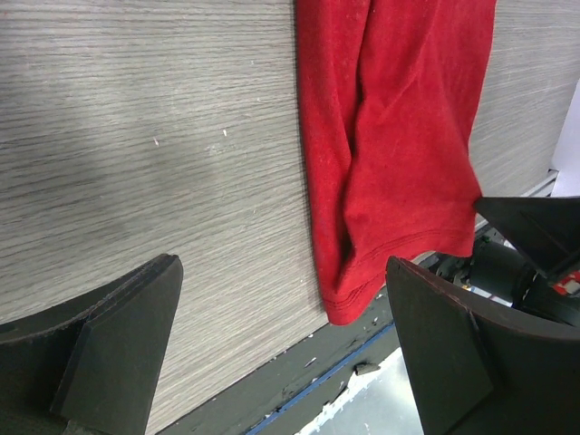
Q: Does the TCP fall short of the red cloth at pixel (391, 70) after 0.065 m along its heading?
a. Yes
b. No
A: a
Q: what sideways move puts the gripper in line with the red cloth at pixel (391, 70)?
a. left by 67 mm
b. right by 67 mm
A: b
